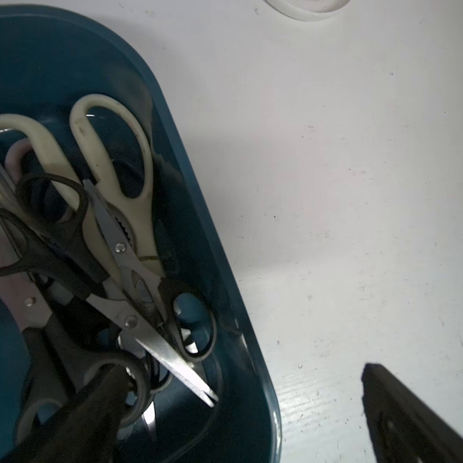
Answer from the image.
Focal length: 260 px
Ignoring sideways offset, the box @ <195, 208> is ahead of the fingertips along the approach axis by 2 inches.
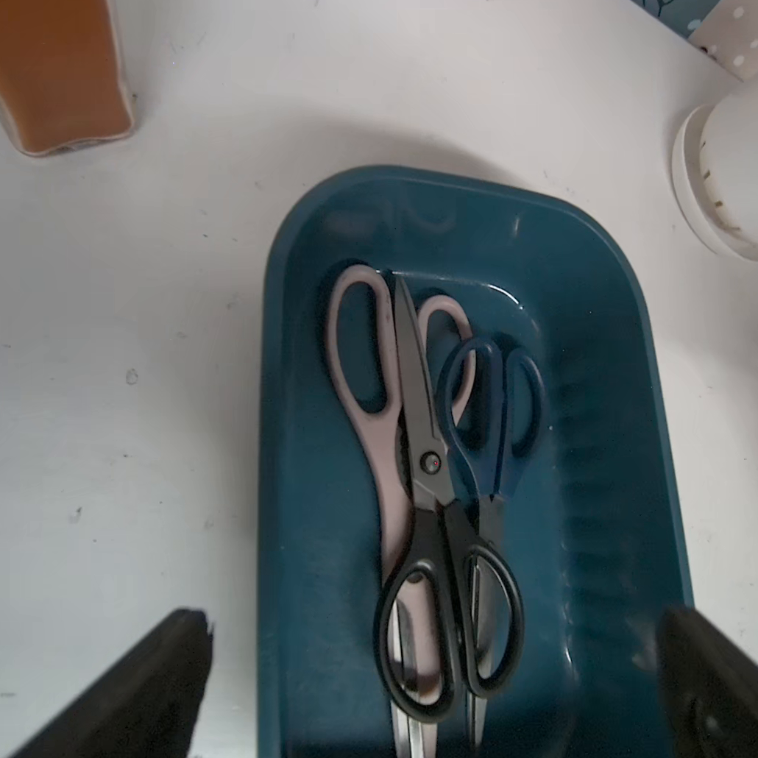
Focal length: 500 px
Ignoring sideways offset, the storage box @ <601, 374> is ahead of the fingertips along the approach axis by 6 inches.
